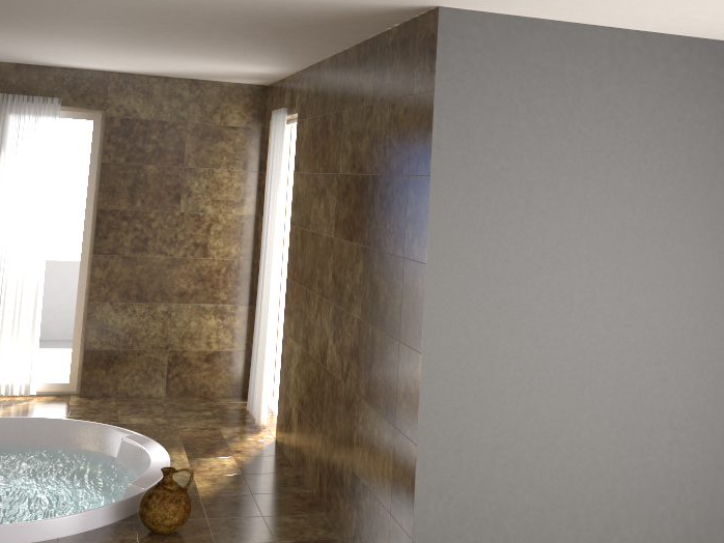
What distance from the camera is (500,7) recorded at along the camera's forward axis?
3591 millimetres

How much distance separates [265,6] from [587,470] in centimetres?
243

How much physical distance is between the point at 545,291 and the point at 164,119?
4.14m

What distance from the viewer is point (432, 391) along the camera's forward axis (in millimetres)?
3797

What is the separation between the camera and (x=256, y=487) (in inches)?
213

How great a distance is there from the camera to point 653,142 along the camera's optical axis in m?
3.99

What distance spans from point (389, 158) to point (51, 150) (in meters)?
3.63

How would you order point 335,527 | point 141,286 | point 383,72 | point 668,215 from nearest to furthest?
point 668,215 < point 383,72 < point 335,527 < point 141,286

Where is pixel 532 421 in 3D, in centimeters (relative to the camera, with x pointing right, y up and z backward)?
(71, -60, -394)

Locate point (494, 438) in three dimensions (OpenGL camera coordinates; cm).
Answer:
(54, -66, -390)

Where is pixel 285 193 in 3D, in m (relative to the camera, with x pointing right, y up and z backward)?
(-0.61, 0.62, -7.18)

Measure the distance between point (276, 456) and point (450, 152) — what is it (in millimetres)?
2955

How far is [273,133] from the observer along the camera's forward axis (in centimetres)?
672

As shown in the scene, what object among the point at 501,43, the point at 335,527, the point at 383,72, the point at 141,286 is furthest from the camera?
the point at 141,286

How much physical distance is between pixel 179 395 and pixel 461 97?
14.5ft

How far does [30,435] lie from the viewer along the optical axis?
5693 mm

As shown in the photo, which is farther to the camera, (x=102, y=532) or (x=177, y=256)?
(x=177, y=256)

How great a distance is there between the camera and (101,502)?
4823 millimetres

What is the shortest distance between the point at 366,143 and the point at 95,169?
10.7ft

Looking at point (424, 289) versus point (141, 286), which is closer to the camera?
point (424, 289)

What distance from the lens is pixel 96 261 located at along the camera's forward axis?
7.05 meters

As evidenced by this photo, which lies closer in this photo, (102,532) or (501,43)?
(501,43)

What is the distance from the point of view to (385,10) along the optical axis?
12.5 ft
